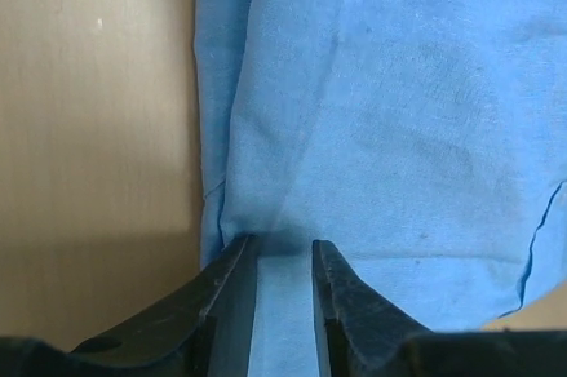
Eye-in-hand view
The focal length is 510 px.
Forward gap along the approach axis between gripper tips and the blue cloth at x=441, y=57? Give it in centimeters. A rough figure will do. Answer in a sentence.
Measured along the approach axis, the fingertips are short of the blue cloth at x=441, y=57 by 5 cm.
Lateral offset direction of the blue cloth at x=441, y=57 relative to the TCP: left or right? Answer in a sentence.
To line up with the blue cloth at x=441, y=57, the gripper must shift right.
